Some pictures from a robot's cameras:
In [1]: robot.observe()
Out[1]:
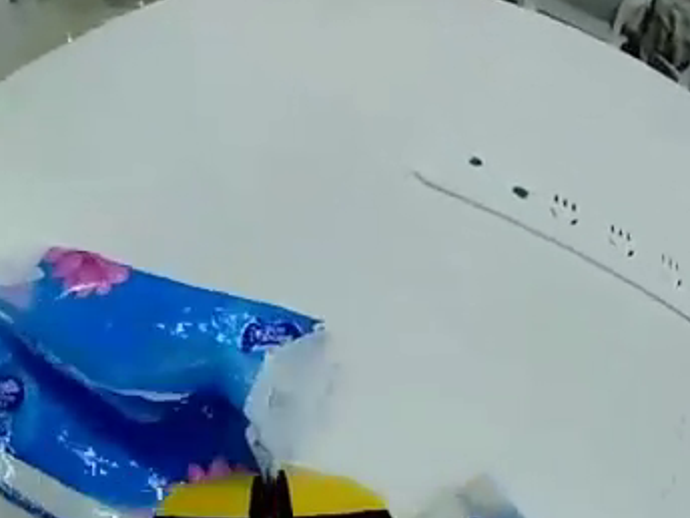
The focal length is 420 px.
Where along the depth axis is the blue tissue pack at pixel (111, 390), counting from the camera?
10.9 cm.

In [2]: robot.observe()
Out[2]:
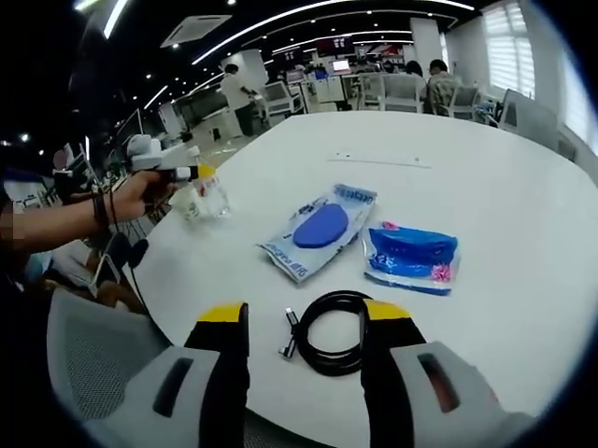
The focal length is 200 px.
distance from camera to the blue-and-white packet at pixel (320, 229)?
33.3 cm.

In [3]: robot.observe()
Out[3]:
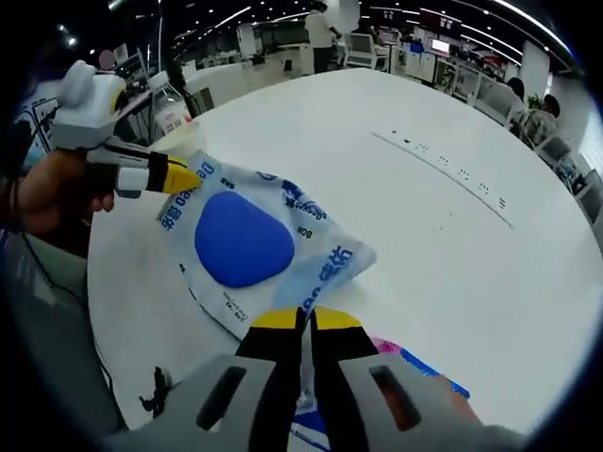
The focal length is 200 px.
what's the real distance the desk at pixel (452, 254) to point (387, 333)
10.8 cm.

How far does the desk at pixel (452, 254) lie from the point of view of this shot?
16.3 cm.

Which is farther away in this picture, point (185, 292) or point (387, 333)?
Point (185, 292).

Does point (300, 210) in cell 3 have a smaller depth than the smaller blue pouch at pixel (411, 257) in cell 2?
Yes.

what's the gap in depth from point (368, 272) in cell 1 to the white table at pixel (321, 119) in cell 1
8.0 cm.

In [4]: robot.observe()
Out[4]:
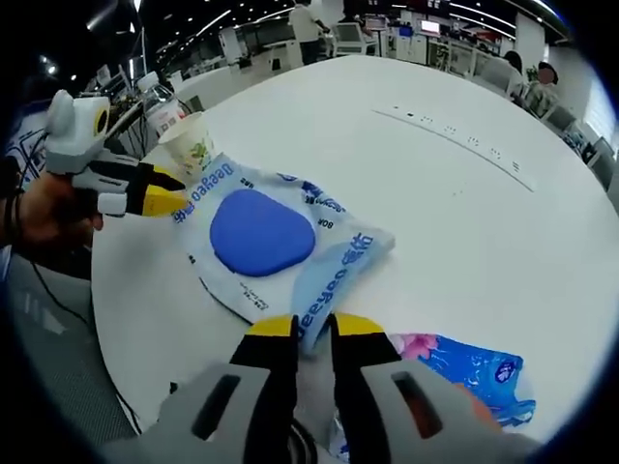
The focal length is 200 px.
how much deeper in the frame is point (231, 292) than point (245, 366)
8.5 cm.

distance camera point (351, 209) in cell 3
20.9 cm.

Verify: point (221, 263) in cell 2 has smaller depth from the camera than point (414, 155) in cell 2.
Yes.

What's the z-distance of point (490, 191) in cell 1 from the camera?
22.8 cm.

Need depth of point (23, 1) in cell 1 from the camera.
339.4 cm.

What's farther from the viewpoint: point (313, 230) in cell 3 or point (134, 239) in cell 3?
Point (134, 239) in cell 3.

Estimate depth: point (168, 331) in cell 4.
13.7 cm.

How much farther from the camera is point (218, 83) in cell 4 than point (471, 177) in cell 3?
110.5 cm.

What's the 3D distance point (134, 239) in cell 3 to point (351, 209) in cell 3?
30.3 cm.

